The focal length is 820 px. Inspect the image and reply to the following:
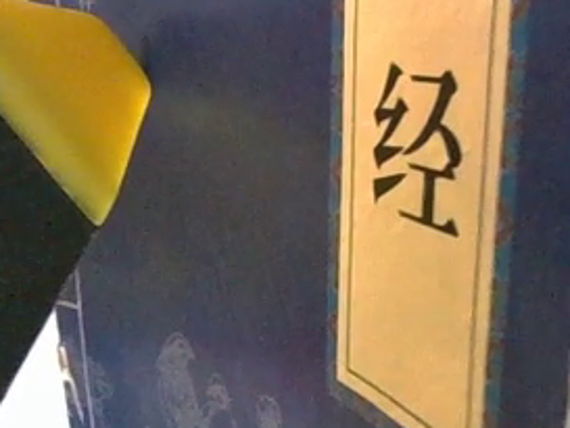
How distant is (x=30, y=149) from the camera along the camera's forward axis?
10.8cm

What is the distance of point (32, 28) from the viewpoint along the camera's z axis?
11.4cm

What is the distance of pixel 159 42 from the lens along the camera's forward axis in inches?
5.21

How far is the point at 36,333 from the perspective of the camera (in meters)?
0.107

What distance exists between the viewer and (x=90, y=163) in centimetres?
11.2

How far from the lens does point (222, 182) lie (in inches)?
4.86

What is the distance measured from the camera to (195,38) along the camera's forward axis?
12.3cm

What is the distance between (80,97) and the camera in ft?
0.380
